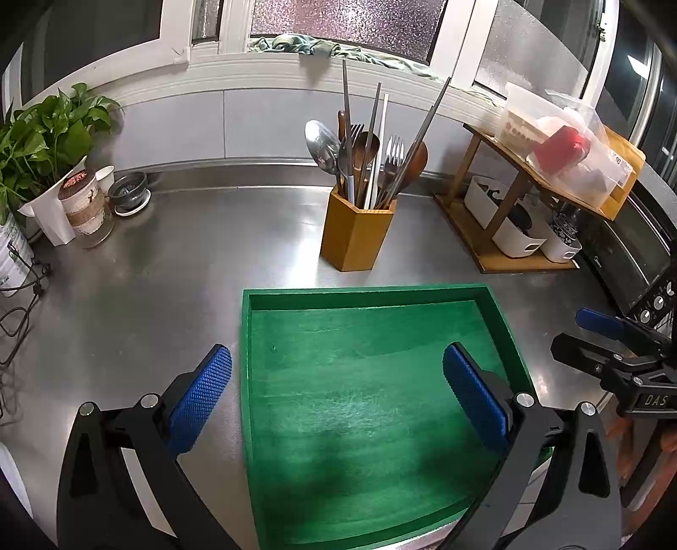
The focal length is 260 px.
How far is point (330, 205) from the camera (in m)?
0.310
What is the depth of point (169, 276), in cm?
29.6
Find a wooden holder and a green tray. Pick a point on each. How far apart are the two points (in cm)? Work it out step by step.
Wooden holder: pixel (353, 235), depth ~ 30.8 cm
Green tray: pixel (363, 449), depth ~ 20.2 cm
Gap in the image plane ~ 20.9 cm
Depth gap = 30.8 - 20.2 = 10.6 cm
Distance = sqrt(gap in the image plane**2 + depth gap**2) = sqrt(20.9**2 + 10.6**2) = 23.4 cm
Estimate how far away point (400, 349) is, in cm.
28.0
